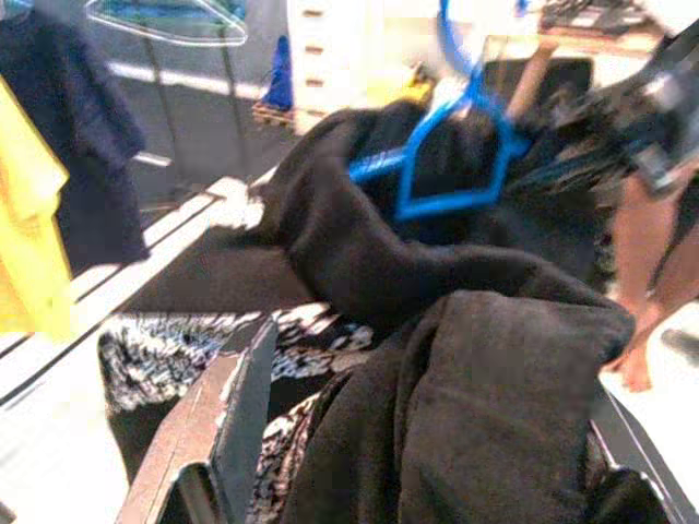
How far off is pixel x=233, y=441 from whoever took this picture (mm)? 74 mm
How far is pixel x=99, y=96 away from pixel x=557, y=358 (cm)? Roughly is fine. 84 cm
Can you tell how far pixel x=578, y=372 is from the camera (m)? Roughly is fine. 0.08 m
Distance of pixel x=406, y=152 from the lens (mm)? 235 mm
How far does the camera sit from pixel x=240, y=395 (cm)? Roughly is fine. 8 cm
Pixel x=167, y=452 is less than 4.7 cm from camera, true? no
